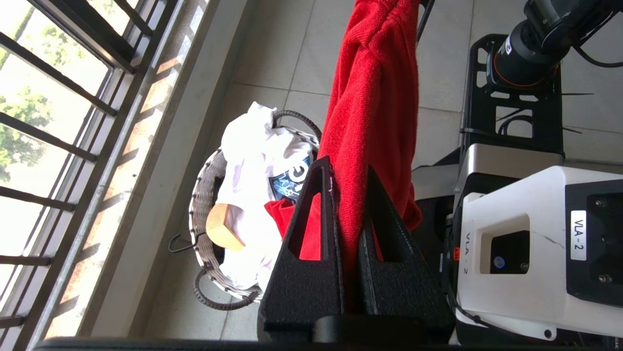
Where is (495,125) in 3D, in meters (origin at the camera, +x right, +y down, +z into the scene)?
(0.311, -0.092, 0.537)

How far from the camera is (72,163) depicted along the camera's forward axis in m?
0.768

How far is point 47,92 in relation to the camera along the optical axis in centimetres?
68.9

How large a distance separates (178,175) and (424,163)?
2.565 feet

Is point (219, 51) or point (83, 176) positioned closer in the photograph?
point (83, 176)

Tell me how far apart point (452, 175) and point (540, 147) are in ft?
0.756

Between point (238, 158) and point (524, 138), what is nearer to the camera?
point (524, 138)

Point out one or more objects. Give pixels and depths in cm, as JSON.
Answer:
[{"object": "white sticker", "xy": [578, 235], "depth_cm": 25.5}]

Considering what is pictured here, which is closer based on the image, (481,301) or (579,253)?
(579,253)

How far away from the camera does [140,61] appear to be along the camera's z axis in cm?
86.6

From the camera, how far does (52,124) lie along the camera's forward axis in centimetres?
71.1

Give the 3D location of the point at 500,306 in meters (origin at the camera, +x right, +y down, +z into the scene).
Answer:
(0.209, 0.141, 0.350)

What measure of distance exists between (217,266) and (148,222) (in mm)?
328

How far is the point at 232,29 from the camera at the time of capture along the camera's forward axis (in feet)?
3.767

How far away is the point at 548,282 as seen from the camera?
0.274 meters

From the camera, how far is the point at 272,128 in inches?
27.71

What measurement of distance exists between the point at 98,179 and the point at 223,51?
1.963 feet

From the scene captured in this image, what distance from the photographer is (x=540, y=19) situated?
1.417 ft
